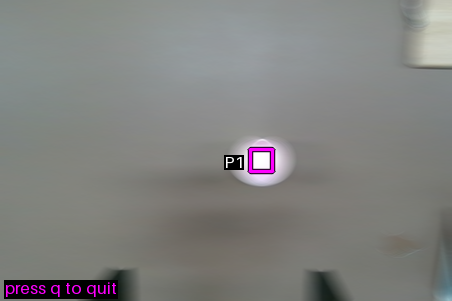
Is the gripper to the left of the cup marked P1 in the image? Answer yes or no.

yes

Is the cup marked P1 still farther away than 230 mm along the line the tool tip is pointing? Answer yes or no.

yes

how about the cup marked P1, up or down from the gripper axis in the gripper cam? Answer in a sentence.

Nudge it up.

